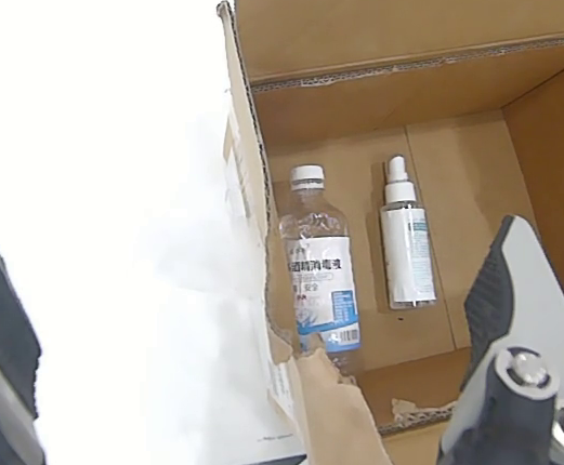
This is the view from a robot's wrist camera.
Q1. Distance of the spot at 414,148 from the lens?
(1) 21 in
(2) 5 in
(3) 10 in
A1. 1

Q2. Distance of the spot at 106,144 from the lens?
(1) 12 in
(2) 29 in
(3) 19 in
A2. 3

Q3. Distance of the spot at 414,388 from the lens?
(1) 16 in
(2) 24 in
A3. 1

Q4. Distance of the spot at 370,122 from the lens?
(1) 19 in
(2) 11 in
A4. 1

